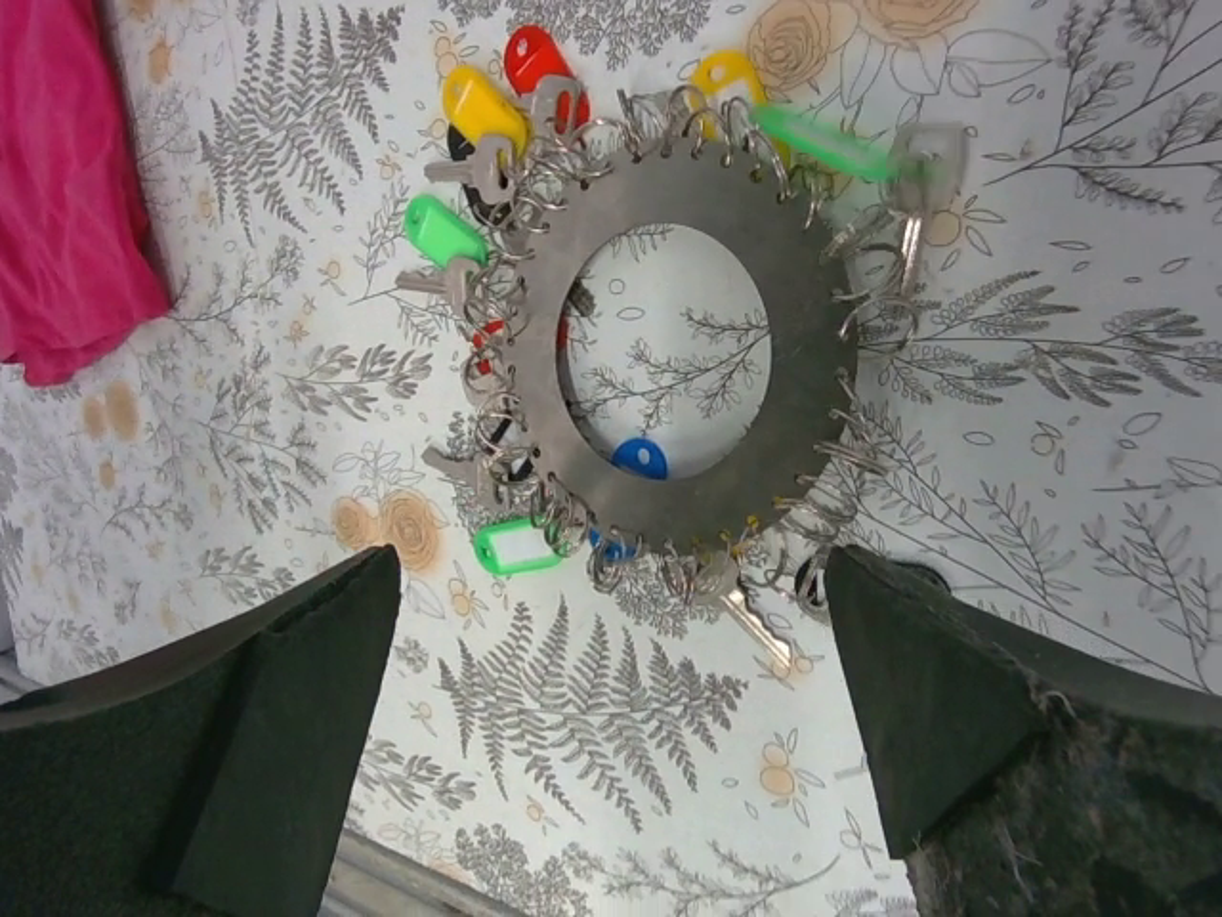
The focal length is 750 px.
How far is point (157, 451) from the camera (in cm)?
46.0
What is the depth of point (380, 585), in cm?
13.7
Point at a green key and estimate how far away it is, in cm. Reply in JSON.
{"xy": [440, 234], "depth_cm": 30.7}
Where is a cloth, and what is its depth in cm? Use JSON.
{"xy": [79, 285], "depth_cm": 43.5}
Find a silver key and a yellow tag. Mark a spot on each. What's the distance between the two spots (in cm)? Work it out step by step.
Silver key: pixel (482, 170), depth ~ 28.9 cm
Yellow tag: pixel (478, 109), depth ~ 28.1 cm
Difference in the image plane ~ 2.0 cm
Depth difference = 28.9 - 28.1 = 0.8 cm
Total distance = sqrt(difference in the image plane**2 + depth difference**2) = sqrt(2.0**2 + 0.8**2) = 2.2 cm
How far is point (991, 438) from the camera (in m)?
0.215
